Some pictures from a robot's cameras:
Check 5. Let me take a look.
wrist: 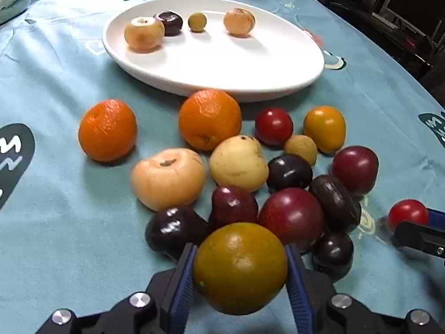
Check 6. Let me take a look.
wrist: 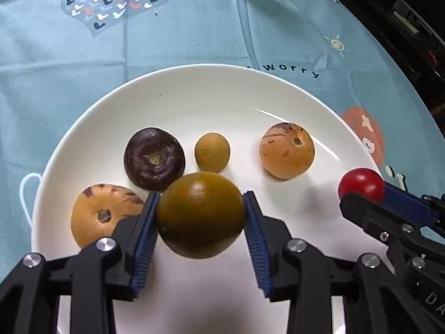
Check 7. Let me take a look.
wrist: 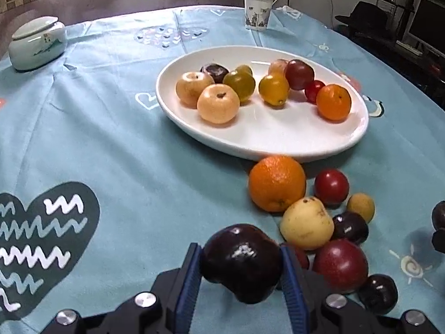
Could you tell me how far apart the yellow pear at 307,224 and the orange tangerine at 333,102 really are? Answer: Straight line: 7.0 inches.
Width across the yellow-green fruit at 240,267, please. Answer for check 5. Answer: Best guess: 1.5 inches.
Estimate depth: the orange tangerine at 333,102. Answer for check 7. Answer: Approximately 11.5 inches.
